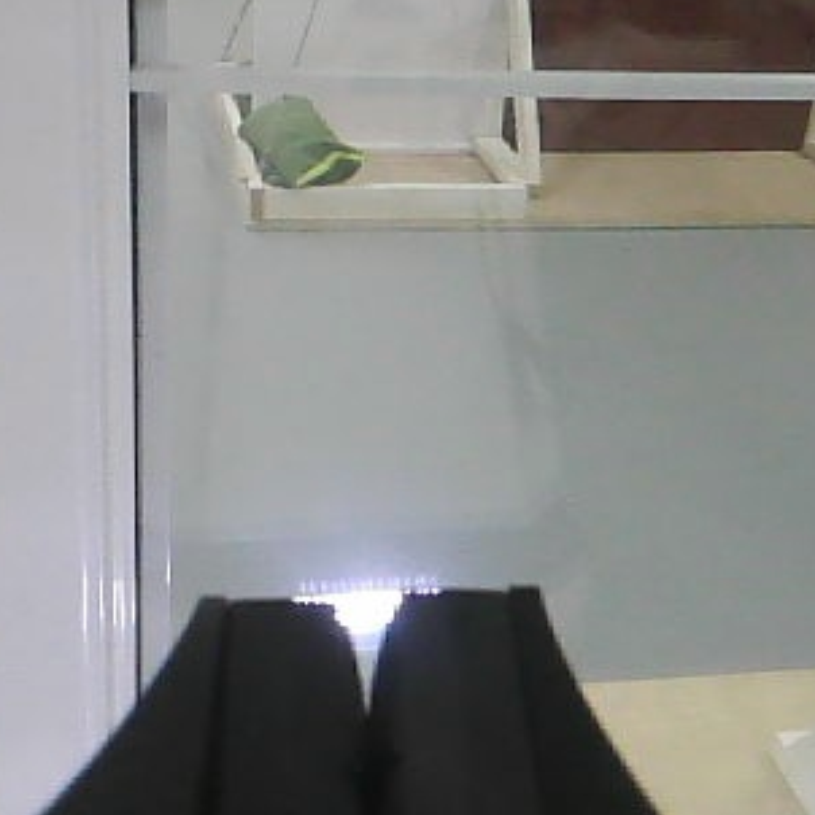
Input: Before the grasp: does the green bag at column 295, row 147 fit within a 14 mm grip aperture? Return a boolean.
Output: False
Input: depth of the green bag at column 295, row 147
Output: ~575 mm.
